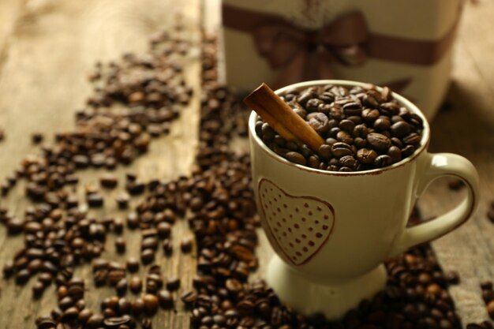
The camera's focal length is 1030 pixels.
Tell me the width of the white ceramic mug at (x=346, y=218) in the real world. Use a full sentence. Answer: Side to side, the width of the white ceramic mug at (x=346, y=218) is about 11.2 centimeters.
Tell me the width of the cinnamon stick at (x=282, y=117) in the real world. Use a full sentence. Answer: Side to side, the width of the cinnamon stick at (x=282, y=117) is about 1.3 centimeters.
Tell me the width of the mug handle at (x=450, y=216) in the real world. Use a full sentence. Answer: Side to side, the width of the mug handle at (x=450, y=216) is about 3.0 centimeters.
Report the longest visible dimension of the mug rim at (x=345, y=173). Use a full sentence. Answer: Judging from the image, the mug rim at (x=345, y=173) is about 9.2 centimeters long.
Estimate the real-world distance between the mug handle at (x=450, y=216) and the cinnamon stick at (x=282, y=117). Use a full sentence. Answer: The straight-line distance between the mug handle at (x=450, y=216) and the cinnamon stick at (x=282, y=117) is 10.6 centimeters.
